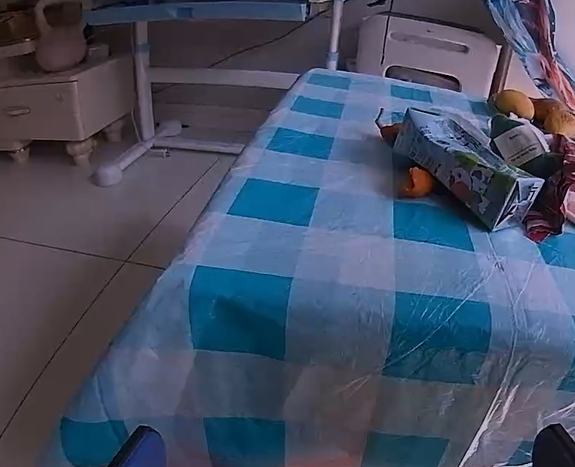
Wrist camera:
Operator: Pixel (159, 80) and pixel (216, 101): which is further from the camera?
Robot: pixel (216, 101)
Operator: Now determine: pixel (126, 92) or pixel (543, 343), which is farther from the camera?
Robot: pixel (126, 92)
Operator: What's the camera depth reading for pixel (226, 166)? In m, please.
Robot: 1.35 meters
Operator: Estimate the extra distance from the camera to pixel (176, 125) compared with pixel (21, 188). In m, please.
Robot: 0.28 meters
